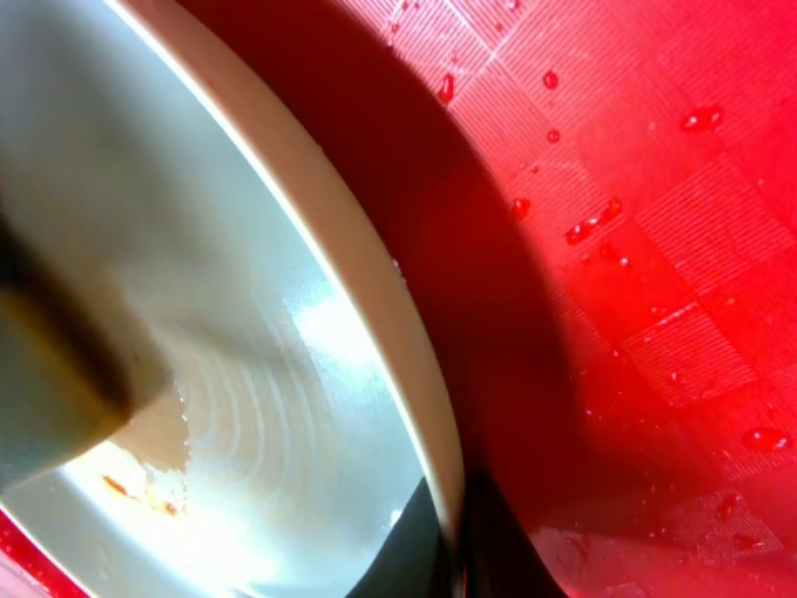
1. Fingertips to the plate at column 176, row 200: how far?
3 in
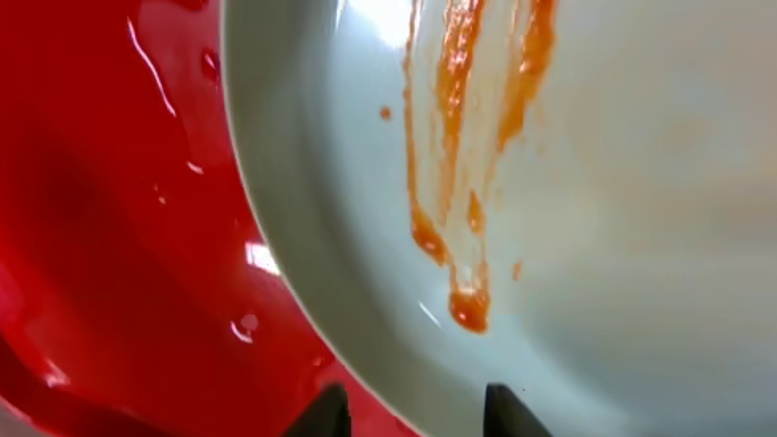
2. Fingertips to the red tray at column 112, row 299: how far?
6 in
